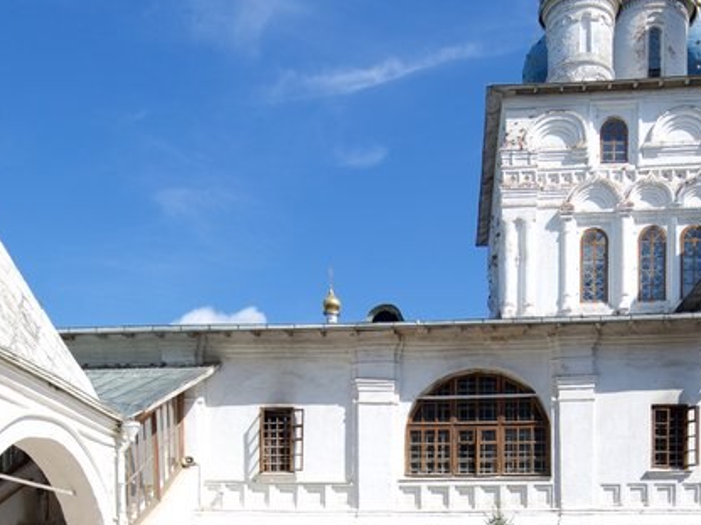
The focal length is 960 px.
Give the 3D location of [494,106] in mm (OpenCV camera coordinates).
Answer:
(3949, -4212, 26018)

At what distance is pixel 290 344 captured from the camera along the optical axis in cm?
1872

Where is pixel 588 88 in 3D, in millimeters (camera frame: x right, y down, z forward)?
(6175, -4480, 24561)

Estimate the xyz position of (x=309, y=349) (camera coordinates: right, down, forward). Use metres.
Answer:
(-0.78, 1.70, 18.71)

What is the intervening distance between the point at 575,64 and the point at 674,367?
1103 centimetres

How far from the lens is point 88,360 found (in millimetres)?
19529

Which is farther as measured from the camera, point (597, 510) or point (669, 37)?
point (669, 37)

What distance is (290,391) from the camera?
738 inches

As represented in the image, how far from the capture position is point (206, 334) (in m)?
18.9

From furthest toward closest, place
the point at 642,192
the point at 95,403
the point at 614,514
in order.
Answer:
the point at 642,192
the point at 614,514
the point at 95,403

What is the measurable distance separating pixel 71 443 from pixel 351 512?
20.0 ft

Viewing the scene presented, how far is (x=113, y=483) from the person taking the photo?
15.0 meters

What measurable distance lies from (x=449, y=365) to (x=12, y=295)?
816 centimetres

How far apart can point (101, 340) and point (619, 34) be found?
1692 cm

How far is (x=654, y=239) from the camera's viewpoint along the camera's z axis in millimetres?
24159

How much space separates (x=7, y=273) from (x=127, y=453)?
3.58 meters

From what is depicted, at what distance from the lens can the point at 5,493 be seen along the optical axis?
58.0ft

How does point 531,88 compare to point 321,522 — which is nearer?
point 321,522

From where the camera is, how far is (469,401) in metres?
18.3

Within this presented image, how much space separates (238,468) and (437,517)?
3.99 m

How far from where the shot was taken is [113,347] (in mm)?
19397

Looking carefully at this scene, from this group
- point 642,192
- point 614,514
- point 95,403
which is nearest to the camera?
point 95,403
